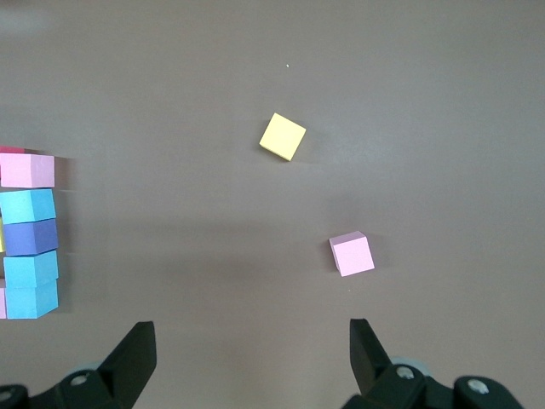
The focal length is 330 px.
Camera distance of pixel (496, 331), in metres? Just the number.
0.645

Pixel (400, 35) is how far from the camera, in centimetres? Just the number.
60.2

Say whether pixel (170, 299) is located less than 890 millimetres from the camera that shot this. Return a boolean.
True

